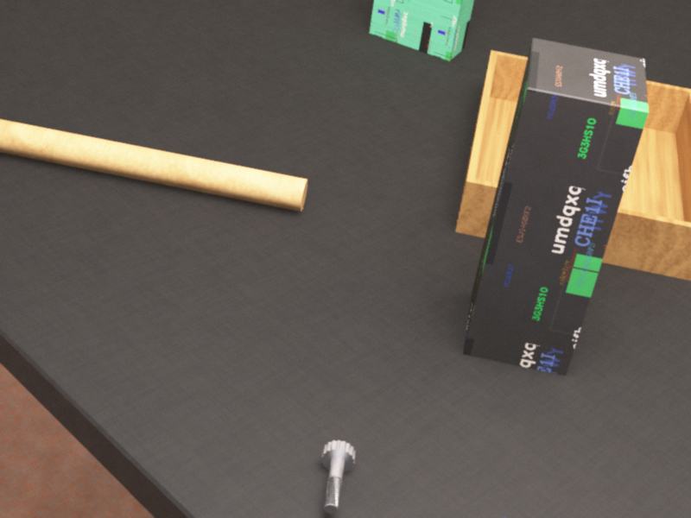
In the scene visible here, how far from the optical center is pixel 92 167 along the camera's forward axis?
0.897m

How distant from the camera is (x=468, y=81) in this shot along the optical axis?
111.1 centimetres

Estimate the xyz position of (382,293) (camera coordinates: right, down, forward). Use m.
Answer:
(0.026, 0.025, 0.828)

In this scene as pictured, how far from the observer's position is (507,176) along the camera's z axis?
0.703 m

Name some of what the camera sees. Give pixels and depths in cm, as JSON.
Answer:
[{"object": "bolt", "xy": [337, 464], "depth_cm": 67.1}]

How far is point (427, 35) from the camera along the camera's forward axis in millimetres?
1138

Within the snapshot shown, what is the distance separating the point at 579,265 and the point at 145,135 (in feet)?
1.305

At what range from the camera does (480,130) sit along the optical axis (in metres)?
0.941

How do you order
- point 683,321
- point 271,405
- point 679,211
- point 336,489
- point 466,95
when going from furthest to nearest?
point 466,95, point 679,211, point 683,321, point 271,405, point 336,489

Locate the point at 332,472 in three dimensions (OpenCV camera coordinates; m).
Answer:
(-0.008, 0.121, 0.667)

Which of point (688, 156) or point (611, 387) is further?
point (688, 156)

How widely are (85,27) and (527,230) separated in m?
0.557

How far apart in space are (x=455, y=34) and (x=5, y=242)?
1.642 feet

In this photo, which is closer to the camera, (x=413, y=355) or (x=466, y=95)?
(x=413, y=355)

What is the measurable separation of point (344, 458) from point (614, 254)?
0.316 m

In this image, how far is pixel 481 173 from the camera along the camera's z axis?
973 millimetres

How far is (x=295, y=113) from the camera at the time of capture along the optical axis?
1.021m

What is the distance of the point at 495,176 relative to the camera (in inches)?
38.24
